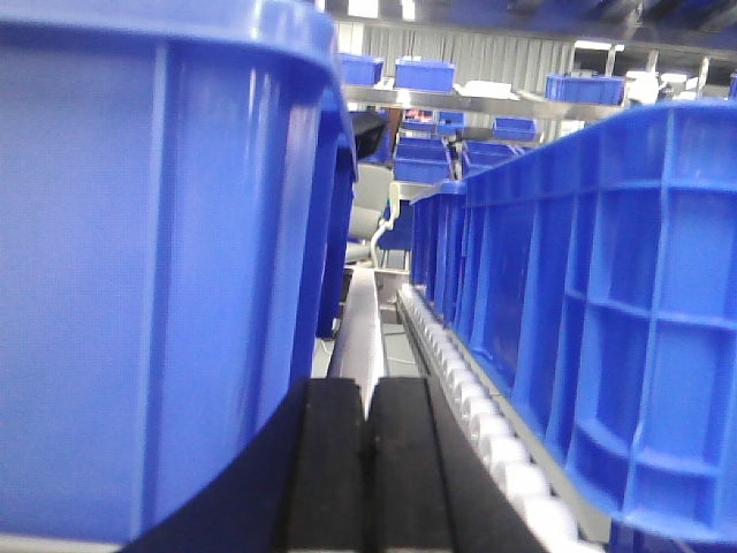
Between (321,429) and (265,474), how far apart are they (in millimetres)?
14

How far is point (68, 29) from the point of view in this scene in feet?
0.494

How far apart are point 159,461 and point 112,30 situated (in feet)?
0.436

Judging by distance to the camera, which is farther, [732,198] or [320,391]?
[732,198]

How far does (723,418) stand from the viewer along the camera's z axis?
20.9cm

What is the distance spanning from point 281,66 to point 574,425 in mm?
195

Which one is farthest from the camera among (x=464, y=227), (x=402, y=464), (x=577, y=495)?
(x=464, y=227)

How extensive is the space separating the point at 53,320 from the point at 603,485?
21.6cm

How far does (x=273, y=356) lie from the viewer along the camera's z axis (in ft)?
0.653

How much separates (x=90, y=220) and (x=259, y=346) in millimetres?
65

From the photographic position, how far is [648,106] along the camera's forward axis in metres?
0.214

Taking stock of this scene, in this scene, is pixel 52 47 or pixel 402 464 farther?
pixel 52 47

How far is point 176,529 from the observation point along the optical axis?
6.7 cm

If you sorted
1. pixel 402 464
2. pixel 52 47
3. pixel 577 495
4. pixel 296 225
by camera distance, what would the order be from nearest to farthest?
pixel 402 464 → pixel 52 47 → pixel 296 225 → pixel 577 495

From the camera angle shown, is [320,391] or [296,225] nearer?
[320,391]

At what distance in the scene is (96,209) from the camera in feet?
0.555

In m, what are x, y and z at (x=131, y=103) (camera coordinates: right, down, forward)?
(-0.063, -0.042, 0.162)

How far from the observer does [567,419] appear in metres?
0.270

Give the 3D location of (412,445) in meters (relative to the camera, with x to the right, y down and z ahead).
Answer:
(0.009, 0.029, 0.087)

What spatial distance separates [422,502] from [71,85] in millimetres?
148

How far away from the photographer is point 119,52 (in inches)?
6.20

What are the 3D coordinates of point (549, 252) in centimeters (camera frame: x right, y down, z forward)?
(10.8, 0.1, 31.3)

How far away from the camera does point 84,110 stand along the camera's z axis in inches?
6.42
